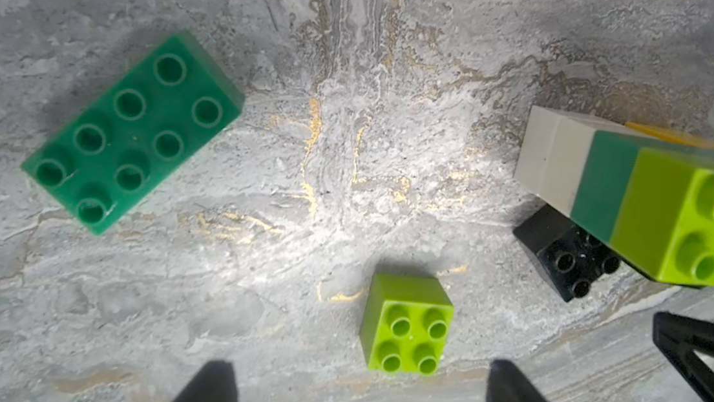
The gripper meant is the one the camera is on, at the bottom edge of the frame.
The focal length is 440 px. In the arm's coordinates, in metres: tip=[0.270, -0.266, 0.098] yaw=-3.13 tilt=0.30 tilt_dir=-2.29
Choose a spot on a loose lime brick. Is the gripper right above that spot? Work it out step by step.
Loose lime brick: at (406, 326)
Going straight down, the gripper lands at: (319, 218)
Offset right in the picture ≈ 0.032 m
Offset up in the picture ≈ -0.038 m
Picture right, in the arm's axes = (cos(yaw), sin(yaw)) = (cos(-3.13), sin(-3.13)) = (-1.000, -0.012)
Picture up, in the arm's axes = (-sin(yaw), cos(yaw)) = (0.012, -1.000)
Move = offset right × picture right + offset up × picture up = 0.032 × (-1.000, -0.012) + (-0.038) × (0.012, -1.000) = (-0.032, 0.038) m
Goal = tip + move = (0.270, -0.266) + (-0.032, 0.038) = (0.238, -0.228) m
Distance to move = √((-0.032)² + 0.038²) = 0.050 m
Lined up (within 0.02 m)? 0.050 ≥ 0.02, so no
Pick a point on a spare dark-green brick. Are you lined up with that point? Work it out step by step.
Spare dark-green brick: at (132, 132)
Going straight down, the gripper lands at: (319, 218)
Offset right in the picture ≈ -0.061 m
Offset up in the picture ≈ 0.041 m
Picture right, in the arm's axes = (cos(yaw), sin(yaw)) = (cos(-3.13), sin(-3.13)) = (-1.000, -0.012)
Picture up, in the arm's axes = (-sin(yaw), cos(yaw)) = (0.012, -1.000)
Move = offset right × picture right + offset up × picture up = -0.061 × (-1.000, -0.012) + 0.041 × (0.012, -1.000) = (0.061, -0.040) m
Goal = tip + move = (0.270, -0.266) + (0.061, -0.040) = (0.331, -0.306) m
Distance to move = √(0.061² + (-0.040)²) = 0.073 m
Lined up (within 0.02 m)? 0.073 ≥ 0.02, so no
